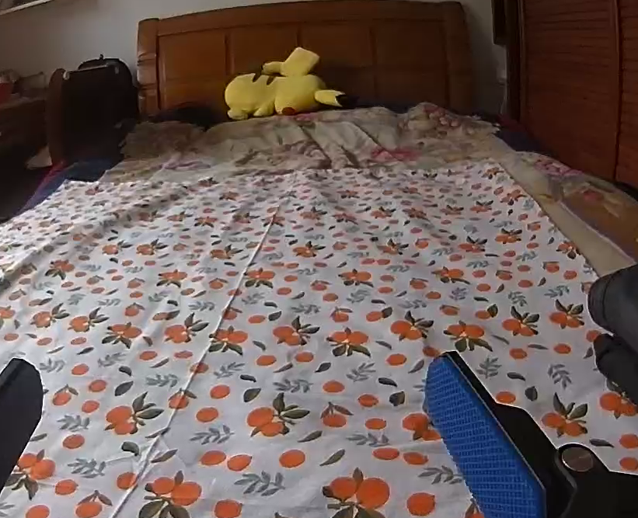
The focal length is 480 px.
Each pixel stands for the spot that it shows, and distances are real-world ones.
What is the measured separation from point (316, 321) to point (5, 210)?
52.40 inches

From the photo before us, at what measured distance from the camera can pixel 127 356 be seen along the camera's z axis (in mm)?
505

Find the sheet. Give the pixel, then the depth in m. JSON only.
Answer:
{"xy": [275, 318], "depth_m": 0.588}

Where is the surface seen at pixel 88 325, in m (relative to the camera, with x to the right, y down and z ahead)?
(-0.296, 0.092, 0.568)

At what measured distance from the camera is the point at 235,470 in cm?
35.0

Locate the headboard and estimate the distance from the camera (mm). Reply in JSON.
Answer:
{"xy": [381, 53], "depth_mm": 1909}

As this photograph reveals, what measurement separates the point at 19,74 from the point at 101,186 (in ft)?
4.711

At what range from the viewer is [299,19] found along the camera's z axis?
188.3 cm

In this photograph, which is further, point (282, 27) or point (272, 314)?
point (282, 27)

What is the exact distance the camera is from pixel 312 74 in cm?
191.9

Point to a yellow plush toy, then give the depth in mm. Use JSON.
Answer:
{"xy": [281, 89], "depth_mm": 1786}

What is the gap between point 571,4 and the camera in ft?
3.652

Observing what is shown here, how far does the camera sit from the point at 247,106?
1.784 m

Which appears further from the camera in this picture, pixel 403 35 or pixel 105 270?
pixel 403 35

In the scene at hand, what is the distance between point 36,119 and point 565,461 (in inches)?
87.86

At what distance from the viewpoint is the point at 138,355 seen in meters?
0.510

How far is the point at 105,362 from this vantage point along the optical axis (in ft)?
1.616

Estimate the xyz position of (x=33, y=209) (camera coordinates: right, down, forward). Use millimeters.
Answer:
(-740, -123, 1081)

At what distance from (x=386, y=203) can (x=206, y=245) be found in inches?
15.08

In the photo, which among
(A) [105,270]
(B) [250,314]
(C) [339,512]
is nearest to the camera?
(C) [339,512]
